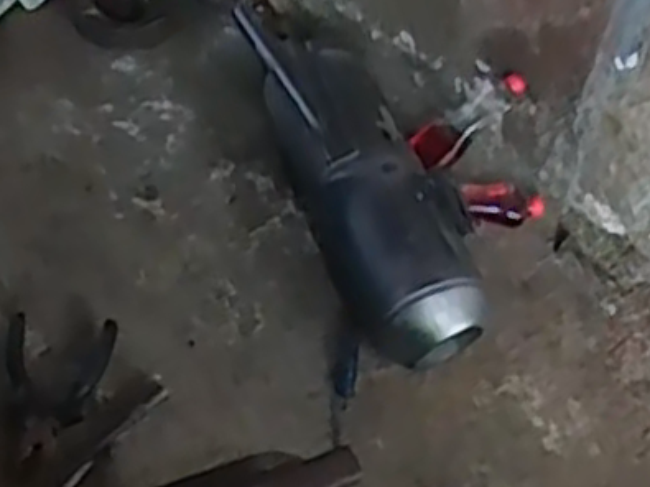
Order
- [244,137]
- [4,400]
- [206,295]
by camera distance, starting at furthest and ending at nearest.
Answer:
[244,137], [206,295], [4,400]

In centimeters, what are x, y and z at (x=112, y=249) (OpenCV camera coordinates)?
(-19.8, 0.5, 100.5)

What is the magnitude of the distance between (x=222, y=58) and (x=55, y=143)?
22.2 cm

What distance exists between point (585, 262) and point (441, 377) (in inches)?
8.16

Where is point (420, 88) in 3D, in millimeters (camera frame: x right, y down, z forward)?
(105, -172, 1209)

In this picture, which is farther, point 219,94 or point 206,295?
point 219,94

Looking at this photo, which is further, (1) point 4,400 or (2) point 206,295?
(2) point 206,295

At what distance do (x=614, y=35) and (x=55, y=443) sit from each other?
23.97 inches

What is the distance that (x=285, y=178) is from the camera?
3.642 feet

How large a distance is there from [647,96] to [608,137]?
71 mm

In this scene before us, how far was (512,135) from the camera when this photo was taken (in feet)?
3.735

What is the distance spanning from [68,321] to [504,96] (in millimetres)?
491

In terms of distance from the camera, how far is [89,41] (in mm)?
1199

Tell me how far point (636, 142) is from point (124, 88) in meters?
0.518

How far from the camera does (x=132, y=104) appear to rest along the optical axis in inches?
44.21

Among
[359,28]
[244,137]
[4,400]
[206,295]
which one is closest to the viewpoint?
[4,400]

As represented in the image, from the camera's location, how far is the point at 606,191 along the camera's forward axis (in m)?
1.089

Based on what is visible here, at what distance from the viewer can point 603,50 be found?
101.8 cm

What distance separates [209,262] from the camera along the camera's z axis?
3.332 feet

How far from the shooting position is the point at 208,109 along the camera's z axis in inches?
44.71

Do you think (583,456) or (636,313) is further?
(636,313)

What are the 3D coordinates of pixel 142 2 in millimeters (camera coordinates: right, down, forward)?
(-207, -273, 1220)

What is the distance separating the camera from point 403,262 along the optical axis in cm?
91.6
